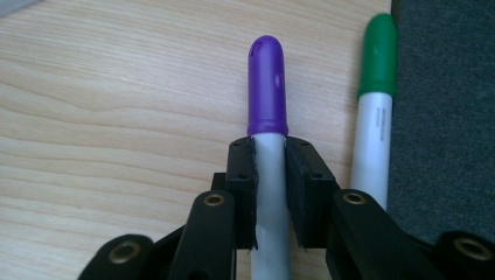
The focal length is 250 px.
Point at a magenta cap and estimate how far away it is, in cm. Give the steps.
Pixel: (266, 86)
Edges: (267, 35), (267, 131)
Apparent span = 131 - 35 = 96 px
Physical span ≈ 3.8 cm
Distance = focal length · physical span / apparent span = 250 · 3.8 / 96 = 9.9 cm
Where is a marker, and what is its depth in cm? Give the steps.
Pixel: (377, 92)
Edges: (358, 109), (391, 112)
Apparent span = √((391 - 358)² + (112 - 109)²) = 33 px
Physical span ≈ 1.4 cm
Distance = focal length · physical span / apparent span = 250 · 1.4 / 33 = 10.6 cm
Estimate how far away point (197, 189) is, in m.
0.12
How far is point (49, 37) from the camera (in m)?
0.14
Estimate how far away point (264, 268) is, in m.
0.08
